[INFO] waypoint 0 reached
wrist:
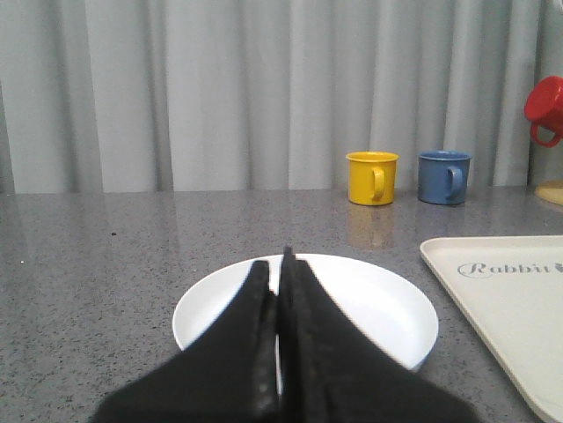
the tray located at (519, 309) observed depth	0.333 m
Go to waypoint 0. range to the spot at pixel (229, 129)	0.708 m
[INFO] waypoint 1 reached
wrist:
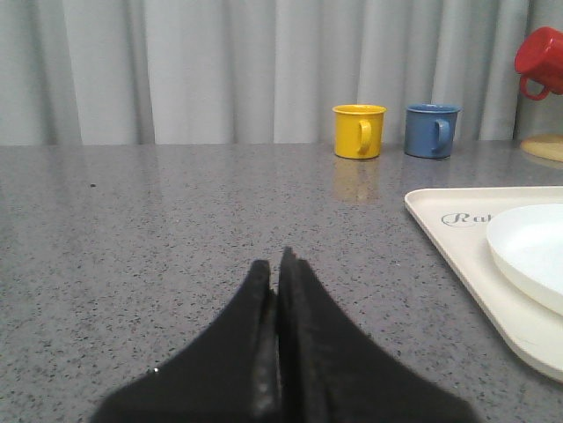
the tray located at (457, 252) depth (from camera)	0.341 m
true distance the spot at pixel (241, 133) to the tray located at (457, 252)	0.458 m
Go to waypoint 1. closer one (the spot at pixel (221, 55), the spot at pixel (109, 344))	the spot at pixel (109, 344)
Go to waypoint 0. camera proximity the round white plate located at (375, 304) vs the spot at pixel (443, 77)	the round white plate located at (375, 304)
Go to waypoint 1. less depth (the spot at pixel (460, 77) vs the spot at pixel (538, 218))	the spot at pixel (538, 218)
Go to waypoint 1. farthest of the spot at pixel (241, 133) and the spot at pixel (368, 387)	the spot at pixel (241, 133)
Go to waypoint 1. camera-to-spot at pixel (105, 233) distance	0.391 m
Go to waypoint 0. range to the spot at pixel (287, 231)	0.532 m
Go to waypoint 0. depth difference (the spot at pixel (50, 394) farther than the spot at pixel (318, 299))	0.163 m
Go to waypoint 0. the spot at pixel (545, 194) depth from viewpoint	0.655 m
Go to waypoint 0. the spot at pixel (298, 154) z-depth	0.719 m
